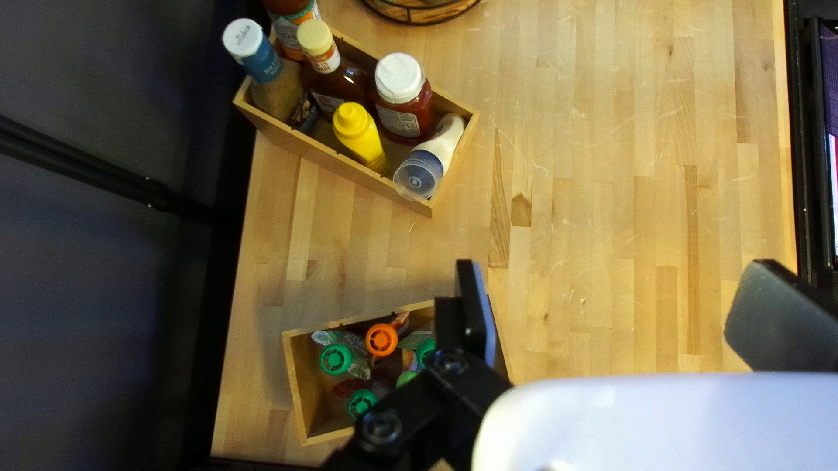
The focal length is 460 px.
What's the minimum gripper opening that fits around the orange cap near (382, 337) in inches?
Answer:
1.3 in.
The condiment box near (318, 148) or the orange cap near (382, 337), which one's closer?
Answer:
The orange cap.
What's the distance from my viewpoint to the yellow bottle near (356, 131) in inches?
Answer:
20.6 in.
Judging from the image, how far is the condiment box near (318, 148) from the yellow bottle near (356, 131) in inches?
Answer:
2.9 in.
